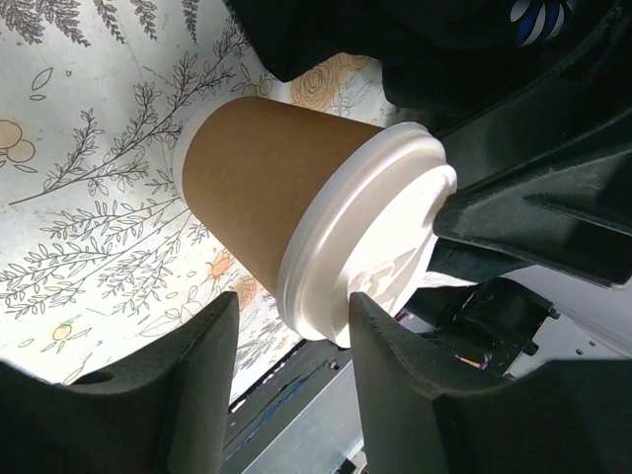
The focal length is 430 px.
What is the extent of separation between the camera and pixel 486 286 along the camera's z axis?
0.439 metres

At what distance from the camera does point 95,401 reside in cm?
4.4

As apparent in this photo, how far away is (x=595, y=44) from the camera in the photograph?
0.608 ft

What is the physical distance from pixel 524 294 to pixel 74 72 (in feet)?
1.394

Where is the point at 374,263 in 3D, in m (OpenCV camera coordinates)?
(0.020, 0.009, 0.151)

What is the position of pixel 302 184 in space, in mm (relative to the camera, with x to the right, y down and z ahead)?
(-4, -17, 139)

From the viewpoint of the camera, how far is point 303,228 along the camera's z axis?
13.1cm

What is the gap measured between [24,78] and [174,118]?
58 millimetres

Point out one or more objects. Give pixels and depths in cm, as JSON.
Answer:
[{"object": "white lid", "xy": [380, 247], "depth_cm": 14.7}]

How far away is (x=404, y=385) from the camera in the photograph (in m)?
0.068

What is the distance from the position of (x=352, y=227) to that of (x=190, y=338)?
60 millimetres

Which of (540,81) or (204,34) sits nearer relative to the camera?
(204,34)

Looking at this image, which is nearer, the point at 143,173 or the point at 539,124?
the point at 143,173

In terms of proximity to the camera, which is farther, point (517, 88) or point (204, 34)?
point (517, 88)

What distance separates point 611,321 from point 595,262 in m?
0.652

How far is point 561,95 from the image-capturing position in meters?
0.194

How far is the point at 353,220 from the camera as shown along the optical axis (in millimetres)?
132

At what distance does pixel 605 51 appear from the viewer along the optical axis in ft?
0.617
